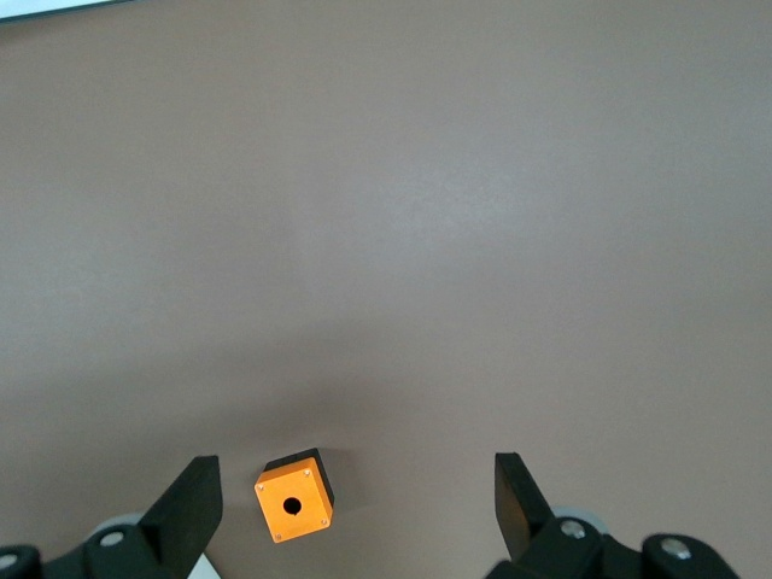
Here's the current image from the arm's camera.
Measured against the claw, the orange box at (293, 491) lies left.
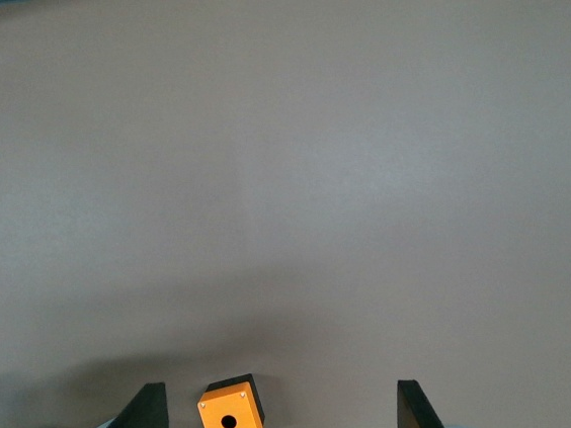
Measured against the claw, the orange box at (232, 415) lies left.
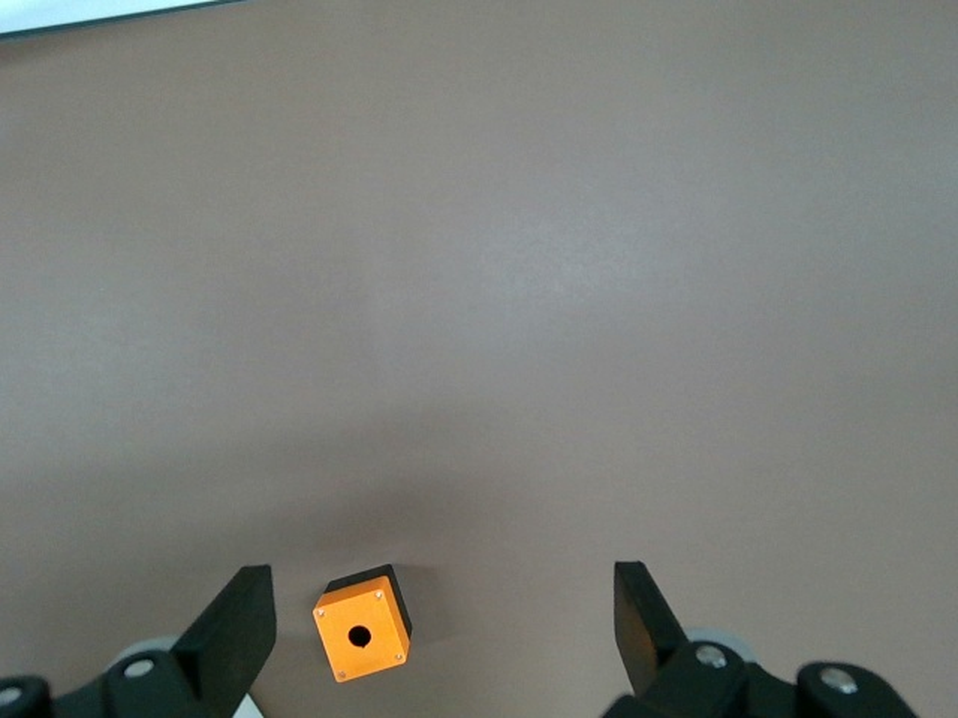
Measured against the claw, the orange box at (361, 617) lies left.
